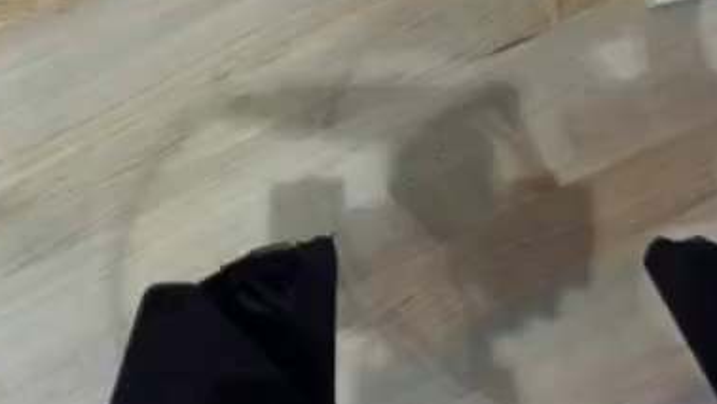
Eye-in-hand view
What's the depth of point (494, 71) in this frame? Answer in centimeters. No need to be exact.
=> 42
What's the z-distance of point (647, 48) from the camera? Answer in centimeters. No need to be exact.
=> 43
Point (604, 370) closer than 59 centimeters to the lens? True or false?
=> True.
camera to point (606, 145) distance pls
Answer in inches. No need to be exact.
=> 17
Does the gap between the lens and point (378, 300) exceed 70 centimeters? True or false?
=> False.
